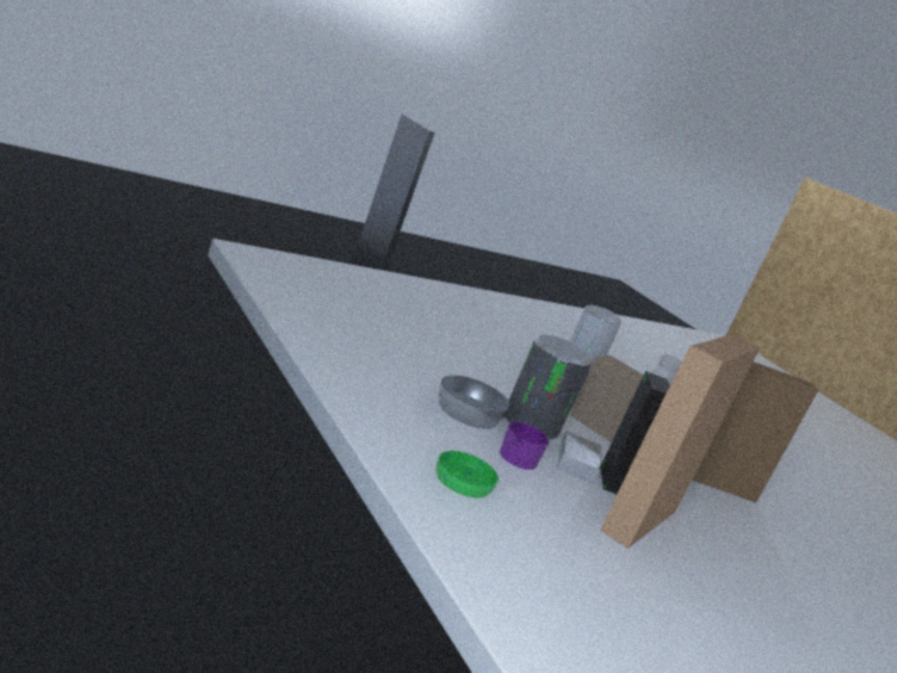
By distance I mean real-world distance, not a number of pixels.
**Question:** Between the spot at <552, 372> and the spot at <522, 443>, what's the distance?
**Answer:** 4.3 in

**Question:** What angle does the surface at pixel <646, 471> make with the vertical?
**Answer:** 0°

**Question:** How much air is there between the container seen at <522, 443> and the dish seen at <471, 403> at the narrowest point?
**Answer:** 1.2 in

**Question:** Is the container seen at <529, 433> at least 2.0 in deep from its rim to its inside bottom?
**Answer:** no

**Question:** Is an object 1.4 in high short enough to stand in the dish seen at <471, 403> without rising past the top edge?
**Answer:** no

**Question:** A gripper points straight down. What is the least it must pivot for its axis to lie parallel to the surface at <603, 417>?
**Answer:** 0°

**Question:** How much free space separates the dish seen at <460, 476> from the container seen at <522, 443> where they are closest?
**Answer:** 2.3 in

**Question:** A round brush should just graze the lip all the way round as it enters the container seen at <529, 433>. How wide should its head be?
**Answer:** 1.8 in

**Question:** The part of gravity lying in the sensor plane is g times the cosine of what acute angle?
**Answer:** 18°

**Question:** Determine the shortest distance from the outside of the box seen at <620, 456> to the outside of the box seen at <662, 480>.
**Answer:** 0.6 in

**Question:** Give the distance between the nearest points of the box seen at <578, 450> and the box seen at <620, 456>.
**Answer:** 0.3 in

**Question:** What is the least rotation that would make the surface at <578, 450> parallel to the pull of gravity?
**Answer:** 90°

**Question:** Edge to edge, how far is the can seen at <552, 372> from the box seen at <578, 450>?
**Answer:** 0.3 in

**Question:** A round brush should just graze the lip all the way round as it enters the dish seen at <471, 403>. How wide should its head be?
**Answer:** 3.3 in

